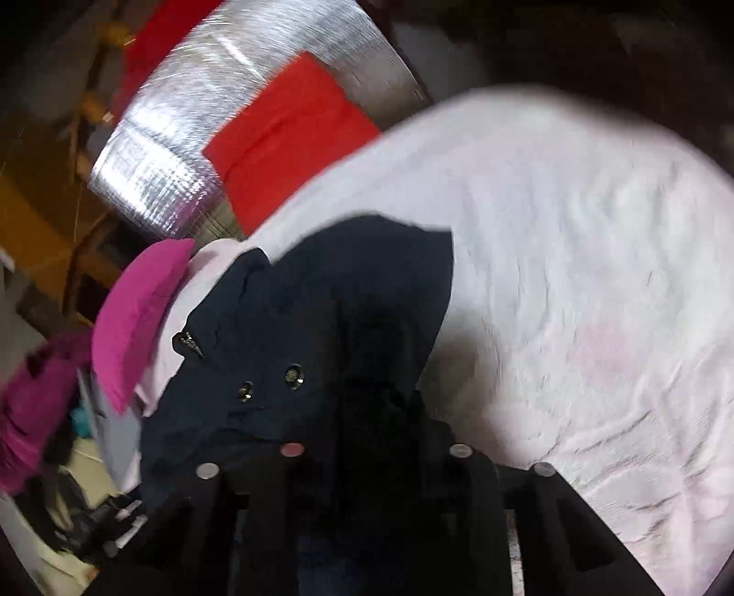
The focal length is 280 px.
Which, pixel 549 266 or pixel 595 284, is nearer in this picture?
pixel 595 284

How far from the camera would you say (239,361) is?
0.740ft

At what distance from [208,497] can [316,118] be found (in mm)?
648

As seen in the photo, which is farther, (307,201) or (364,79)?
(364,79)

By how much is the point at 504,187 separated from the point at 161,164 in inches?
35.77

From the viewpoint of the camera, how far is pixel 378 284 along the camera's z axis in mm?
174

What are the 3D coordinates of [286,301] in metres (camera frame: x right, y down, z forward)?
(-0.067, -0.016, 0.216)

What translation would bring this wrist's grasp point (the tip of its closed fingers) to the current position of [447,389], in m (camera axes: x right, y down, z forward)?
(0.039, -0.001, 0.013)

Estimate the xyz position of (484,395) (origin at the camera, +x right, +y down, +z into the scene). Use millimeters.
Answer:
(56, 36, 130)

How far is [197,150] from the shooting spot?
1.933 feet

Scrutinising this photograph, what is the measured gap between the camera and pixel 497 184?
194 mm

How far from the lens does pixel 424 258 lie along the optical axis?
178 millimetres

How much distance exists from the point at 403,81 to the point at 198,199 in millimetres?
692

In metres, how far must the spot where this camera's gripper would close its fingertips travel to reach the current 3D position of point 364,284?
0.08

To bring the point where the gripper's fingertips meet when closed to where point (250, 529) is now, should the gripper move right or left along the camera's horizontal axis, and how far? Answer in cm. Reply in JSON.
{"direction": "left", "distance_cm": 2.8}

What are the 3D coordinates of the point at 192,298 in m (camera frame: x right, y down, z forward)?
(-0.326, -0.045, 0.444)

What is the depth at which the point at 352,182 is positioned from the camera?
1.184ft

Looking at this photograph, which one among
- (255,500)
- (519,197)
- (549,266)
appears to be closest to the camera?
(255,500)

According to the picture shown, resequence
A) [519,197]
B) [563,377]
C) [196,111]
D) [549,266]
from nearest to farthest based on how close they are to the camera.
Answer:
[563,377], [549,266], [519,197], [196,111]

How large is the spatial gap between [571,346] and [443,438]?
3.20 inches

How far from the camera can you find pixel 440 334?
0.530 ft

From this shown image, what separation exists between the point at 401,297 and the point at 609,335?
0.12 metres

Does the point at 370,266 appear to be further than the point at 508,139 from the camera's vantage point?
No

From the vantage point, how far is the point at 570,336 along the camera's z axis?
0.11 metres

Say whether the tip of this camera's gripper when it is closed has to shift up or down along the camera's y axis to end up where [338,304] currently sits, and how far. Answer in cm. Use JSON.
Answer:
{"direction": "up", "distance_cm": 4.8}

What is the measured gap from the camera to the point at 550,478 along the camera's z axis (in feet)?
0.21

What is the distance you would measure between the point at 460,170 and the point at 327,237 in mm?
143
